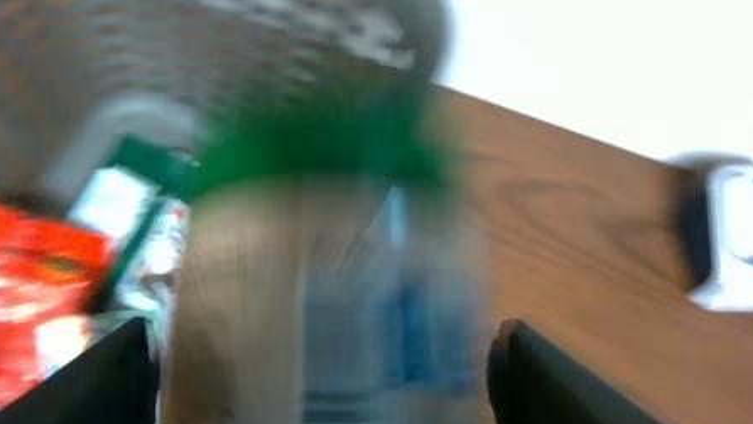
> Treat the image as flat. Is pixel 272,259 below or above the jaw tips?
above
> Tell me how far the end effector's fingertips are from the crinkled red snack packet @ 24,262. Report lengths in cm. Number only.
37.8
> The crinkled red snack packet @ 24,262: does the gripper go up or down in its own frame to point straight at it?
down
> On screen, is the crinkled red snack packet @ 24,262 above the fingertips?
yes
